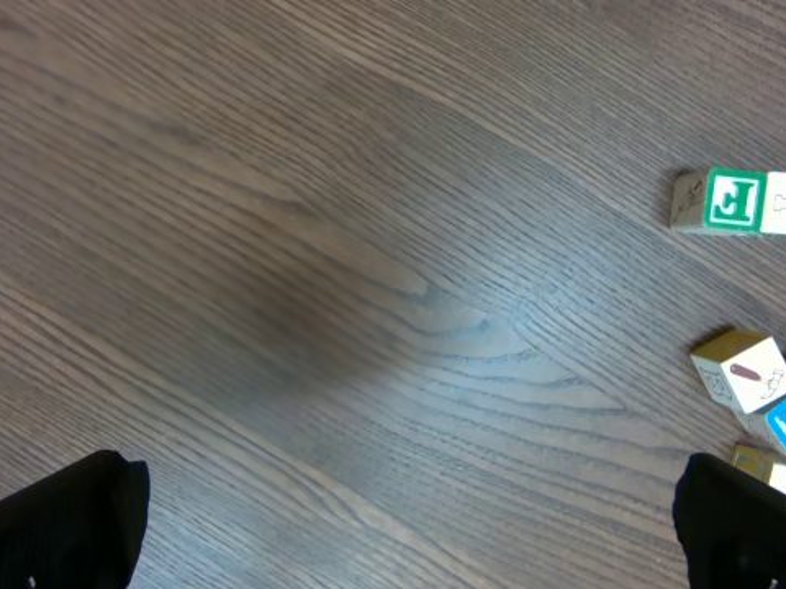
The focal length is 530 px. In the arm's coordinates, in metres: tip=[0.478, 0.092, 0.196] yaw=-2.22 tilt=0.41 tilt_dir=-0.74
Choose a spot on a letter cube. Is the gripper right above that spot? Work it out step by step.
Letter cube: pixel (740, 362)
Spot straight below the gripper: (375, 340)
Error right in the picture: about 0.187 m
Error up in the picture: about -0.006 m
Picture right, in the arm's axes = (cos(yaw), sin(yaw)) = (cos(-2.22), sin(-2.22)) = (-0.605, -0.797)
Picture up, in the arm's axes = (-sin(yaw), cos(yaw)) = (0.797, -0.605)
Move = error right * picture right + error up * picture up = 0.187 * (-0.605, -0.797) + (-0.006) * (0.797, -0.605) = (-0.118, -0.145) m
New position = tip + move = (0.478, 0.092) + (-0.118, -0.145) = (0.360, -0.053) m
Length of the move = sqrt((-0.118)^2 + (-0.145)^2) = 0.187 m
Lined up (within 0.02 m)? 0.187 >= 0.02, so no
